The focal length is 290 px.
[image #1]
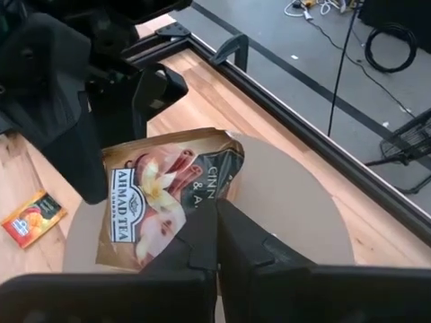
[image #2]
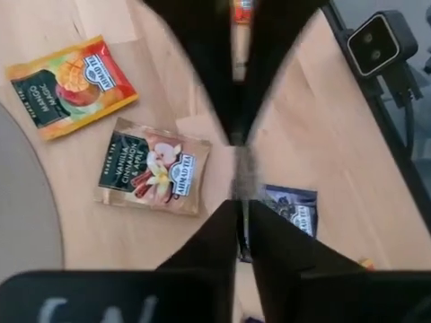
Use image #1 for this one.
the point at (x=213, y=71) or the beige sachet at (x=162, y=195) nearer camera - the beige sachet at (x=162, y=195)
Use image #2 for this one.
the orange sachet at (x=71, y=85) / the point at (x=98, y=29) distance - 6 centimetres
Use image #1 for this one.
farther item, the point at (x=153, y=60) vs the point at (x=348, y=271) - the point at (x=153, y=60)
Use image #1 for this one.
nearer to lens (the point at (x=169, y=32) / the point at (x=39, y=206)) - the point at (x=39, y=206)
